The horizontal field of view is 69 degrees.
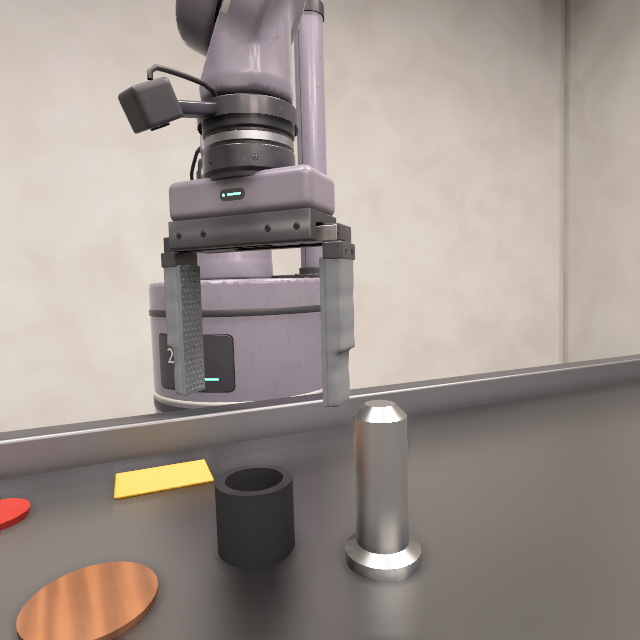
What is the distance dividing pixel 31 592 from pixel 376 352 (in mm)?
2646

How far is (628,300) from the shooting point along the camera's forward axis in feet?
9.90

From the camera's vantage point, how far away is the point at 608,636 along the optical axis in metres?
0.24

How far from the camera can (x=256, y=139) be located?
0.30 m

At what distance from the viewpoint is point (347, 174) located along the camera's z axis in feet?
9.02

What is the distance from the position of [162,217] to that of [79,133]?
524 millimetres

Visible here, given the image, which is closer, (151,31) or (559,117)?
(151,31)

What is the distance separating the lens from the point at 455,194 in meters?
3.05

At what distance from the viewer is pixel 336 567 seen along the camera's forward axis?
310 millimetres

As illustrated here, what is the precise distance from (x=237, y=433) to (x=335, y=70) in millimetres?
2649

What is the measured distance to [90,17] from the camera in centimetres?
220.1

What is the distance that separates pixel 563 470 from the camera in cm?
45.7

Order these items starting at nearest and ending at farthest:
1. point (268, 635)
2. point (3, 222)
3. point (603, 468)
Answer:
point (268, 635) → point (603, 468) → point (3, 222)

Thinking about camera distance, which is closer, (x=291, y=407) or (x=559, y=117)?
(x=291, y=407)

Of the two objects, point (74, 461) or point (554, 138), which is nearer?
point (74, 461)

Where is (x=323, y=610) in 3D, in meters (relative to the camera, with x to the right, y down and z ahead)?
(0.002, 0.169, 0.269)

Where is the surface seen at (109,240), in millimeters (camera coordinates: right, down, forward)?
(-1036, -391, 2281)

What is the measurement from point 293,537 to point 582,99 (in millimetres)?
3843

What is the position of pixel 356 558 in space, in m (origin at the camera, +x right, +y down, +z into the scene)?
(0.024, 0.156, 0.304)

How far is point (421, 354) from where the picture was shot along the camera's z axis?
3012mm

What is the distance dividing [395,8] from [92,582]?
330.7cm

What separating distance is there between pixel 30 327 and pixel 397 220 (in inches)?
82.02

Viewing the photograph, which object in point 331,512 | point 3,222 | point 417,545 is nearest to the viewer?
point 417,545
